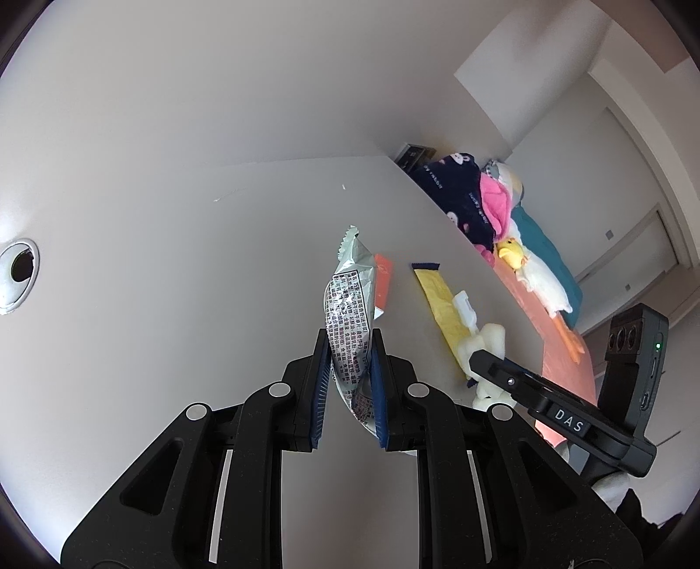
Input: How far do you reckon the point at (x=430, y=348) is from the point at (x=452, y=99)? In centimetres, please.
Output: roughly 48.6 centimetres
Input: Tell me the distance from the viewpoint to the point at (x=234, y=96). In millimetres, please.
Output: roughly 175 millimetres
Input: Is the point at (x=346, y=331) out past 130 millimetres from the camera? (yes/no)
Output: no
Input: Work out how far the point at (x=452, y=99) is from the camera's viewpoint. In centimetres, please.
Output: roughly 43.1 centimetres
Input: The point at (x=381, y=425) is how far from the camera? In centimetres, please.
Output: roughly 6.9 centimetres
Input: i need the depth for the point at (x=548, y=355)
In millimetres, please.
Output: roughly 1086 millimetres
